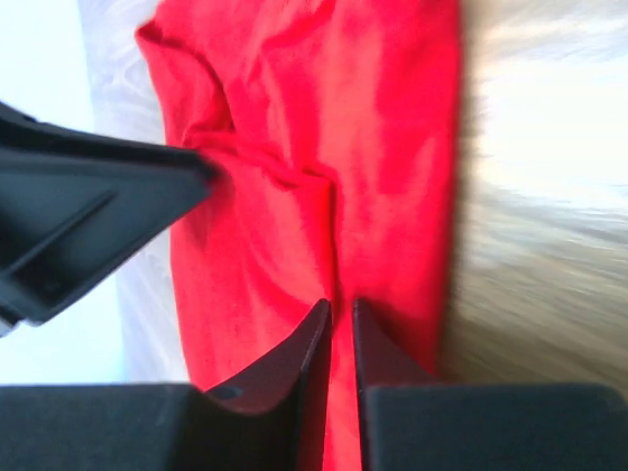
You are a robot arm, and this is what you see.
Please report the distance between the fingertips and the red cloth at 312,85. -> approximately 3.0in
